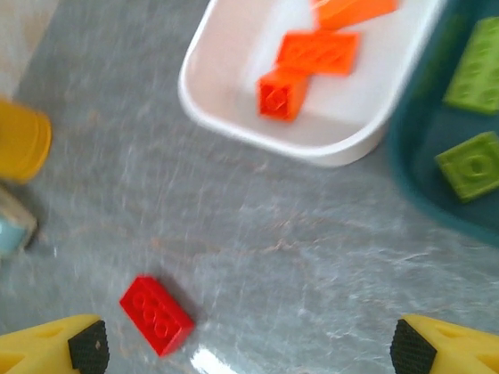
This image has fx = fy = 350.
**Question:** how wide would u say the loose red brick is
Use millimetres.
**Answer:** 37 millimetres.

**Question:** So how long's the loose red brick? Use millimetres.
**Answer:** 67 millimetres.

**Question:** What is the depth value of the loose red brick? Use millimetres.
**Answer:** 285 millimetres.

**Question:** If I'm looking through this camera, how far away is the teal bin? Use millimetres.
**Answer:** 215 millimetres.

